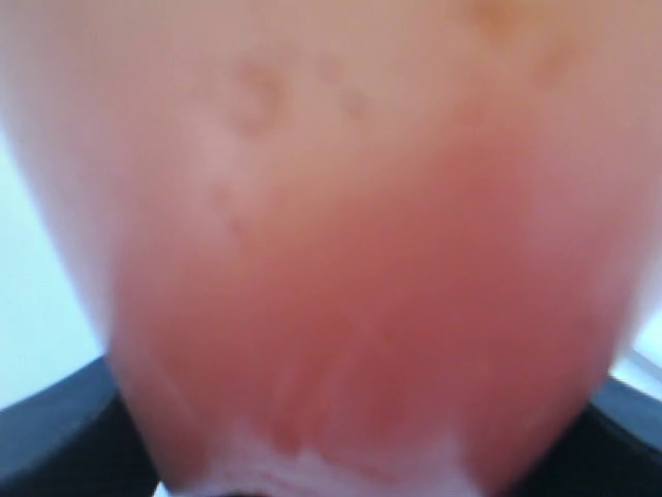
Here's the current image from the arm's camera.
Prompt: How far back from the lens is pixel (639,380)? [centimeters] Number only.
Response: 20.4

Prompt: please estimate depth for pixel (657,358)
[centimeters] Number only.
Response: 20.2

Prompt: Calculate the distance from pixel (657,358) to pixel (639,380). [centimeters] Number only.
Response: 1.1

